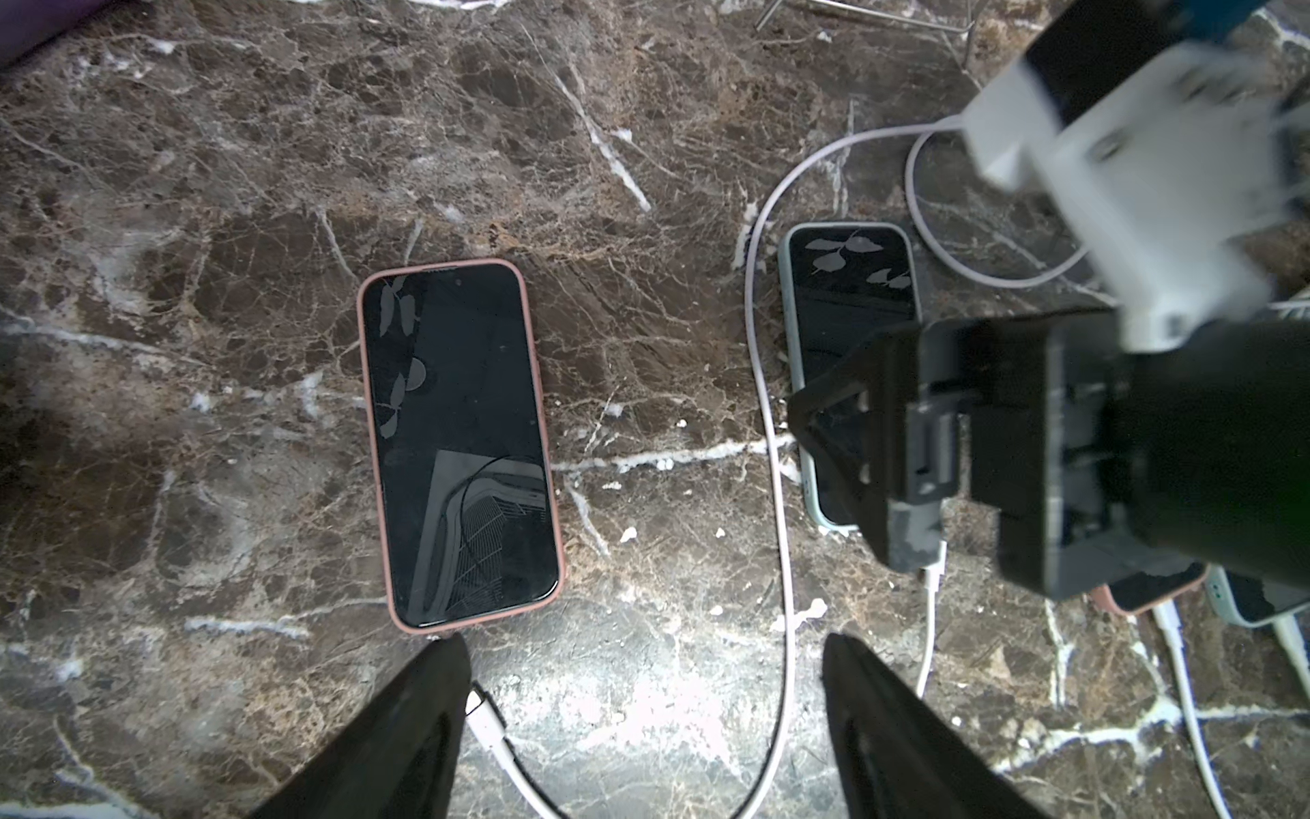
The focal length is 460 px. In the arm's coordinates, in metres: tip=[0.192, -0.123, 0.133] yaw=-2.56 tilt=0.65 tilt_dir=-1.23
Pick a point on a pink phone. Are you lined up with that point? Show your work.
Pink phone: at (1143, 590)
Going straight down, the gripper lands at: (597, 557)
Offset right in the picture ≈ 0.292 m
Offset up in the picture ≈ -0.023 m
Picture right, in the arm's axes = (cos(yaw), sin(yaw)) = (cos(-2.56), sin(-2.56)) = (-0.836, -0.549)
Picture up, in the arm's axes = (-sin(yaw), cos(yaw)) = (0.549, -0.836)
Move = offset right · picture right + offset up · picture up = 0.292 · (-0.836, -0.549) + (-0.023) · (0.549, -0.836) = (-0.257, -0.141) m
Goal = tip + move = (0.192, -0.123) + (-0.257, -0.141) = (-0.065, -0.264) m
Distance to move = √((-0.257)² + (-0.141)²) = 0.293 m
Lined up (within 0.02 m)? 0.293 ≥ 0.02, so no
